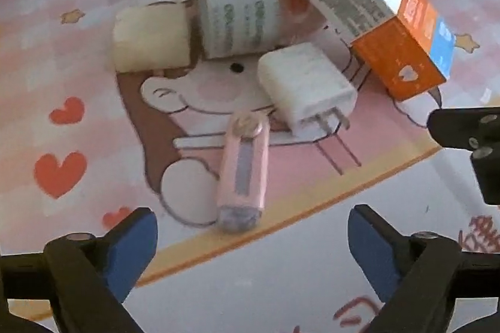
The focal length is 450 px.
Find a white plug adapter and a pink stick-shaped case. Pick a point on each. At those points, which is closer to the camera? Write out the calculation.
White plug adapter: at (306, 88), depth ≈ 26.2 cm
Pink stick-shaped case: at (244, 176), depth ≈ 23.1 cm
Compare the depths: 23.1 < 26.2
Closer: pink stick-shaped case
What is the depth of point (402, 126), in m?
0.278
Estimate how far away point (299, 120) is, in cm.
25.9
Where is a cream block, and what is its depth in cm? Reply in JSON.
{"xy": [152, 36], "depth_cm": 29.2}
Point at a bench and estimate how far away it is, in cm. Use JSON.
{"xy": [315, 293], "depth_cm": 20.3}
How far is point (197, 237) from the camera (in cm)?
22.2
